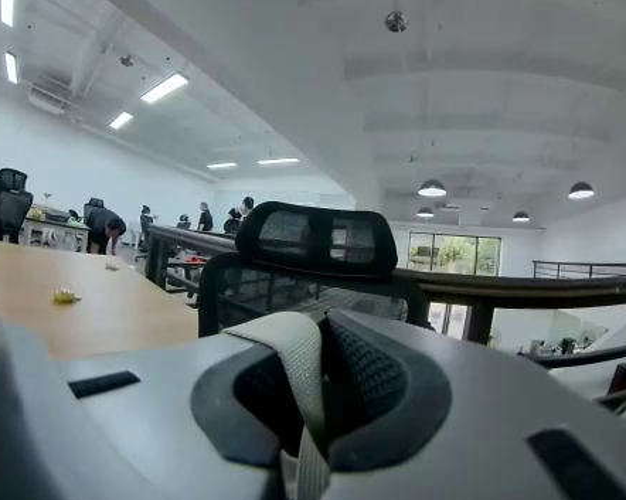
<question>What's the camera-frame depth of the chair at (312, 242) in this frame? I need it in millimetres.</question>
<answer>The chair at (312, 242) sits about 512 mm away.</answer>
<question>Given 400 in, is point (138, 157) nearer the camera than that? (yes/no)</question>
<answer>Yes.</answer>
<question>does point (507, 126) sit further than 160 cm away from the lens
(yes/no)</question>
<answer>Yes.</answer>
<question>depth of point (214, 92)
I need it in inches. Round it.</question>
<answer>The depth is 126 in.</answer>
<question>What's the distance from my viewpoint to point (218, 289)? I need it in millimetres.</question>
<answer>Maybe 498 mm.</answer>
